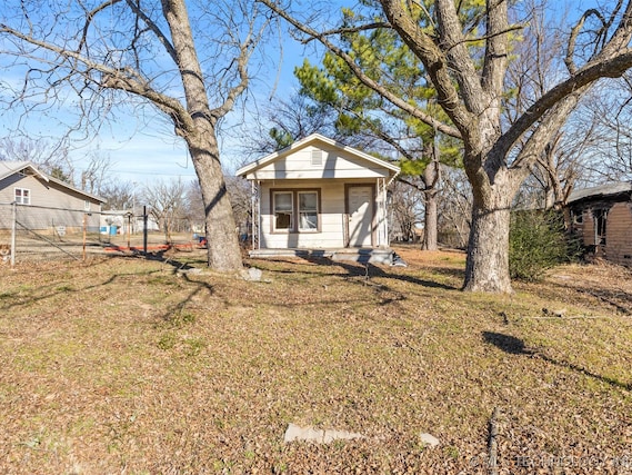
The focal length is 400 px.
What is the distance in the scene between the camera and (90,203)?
31.5 meters

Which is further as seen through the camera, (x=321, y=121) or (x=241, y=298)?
(x=321, y=121)

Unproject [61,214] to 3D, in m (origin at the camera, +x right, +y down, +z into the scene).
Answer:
(-16.78, -1.54, 26.69)

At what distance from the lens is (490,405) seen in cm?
347

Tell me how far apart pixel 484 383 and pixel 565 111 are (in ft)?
16.9

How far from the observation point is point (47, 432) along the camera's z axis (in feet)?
10.0

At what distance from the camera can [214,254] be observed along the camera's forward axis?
809 centimetres

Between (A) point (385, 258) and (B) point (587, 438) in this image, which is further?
(A) point (385, 258)

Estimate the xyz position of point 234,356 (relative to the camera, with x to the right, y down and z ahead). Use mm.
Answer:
(-894, 1310, 4458)

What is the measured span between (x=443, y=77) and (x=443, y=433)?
5.17m

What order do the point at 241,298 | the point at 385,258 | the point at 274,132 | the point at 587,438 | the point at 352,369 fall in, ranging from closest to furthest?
the point at 587,438 → the point at 352,369 → the point at 241,298 → the point at 385,258 → the point at 274,132

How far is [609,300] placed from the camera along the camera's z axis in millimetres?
7141

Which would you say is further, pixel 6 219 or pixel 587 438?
pixel 6 219

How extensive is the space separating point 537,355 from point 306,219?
10.5 meters

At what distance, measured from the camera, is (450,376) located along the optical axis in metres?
3.99

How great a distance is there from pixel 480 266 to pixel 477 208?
100cm

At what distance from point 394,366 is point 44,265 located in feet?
26.8

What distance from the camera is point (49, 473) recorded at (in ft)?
9.04

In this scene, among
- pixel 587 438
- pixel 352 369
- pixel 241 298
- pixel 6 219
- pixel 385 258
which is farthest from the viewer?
pixel 6 219

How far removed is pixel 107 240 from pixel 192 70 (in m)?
16.9

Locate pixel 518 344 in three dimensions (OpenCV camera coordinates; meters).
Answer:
(2.31, 1.22, 4.62)

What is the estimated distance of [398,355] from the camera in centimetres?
447

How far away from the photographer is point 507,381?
12.6 ft
